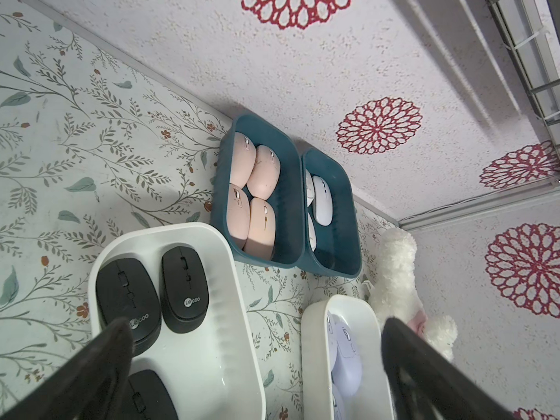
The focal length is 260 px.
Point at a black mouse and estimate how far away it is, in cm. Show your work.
Location: (183, 276)
Endpoints: (161, 290), (207, 288)
Span in the image = √((207 − 161)² + (290 − 288)²) = 46 px
Actual span ≈ 5.6 cm
Depth = focal length × actual span ÷ span in the image = 260 × 5.6 ÷ 46 = 31.7 cm
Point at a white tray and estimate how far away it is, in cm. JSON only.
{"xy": [204, 363], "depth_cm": 33.5}
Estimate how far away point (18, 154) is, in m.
0.292
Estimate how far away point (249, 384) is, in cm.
32.5
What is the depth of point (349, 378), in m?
0.447
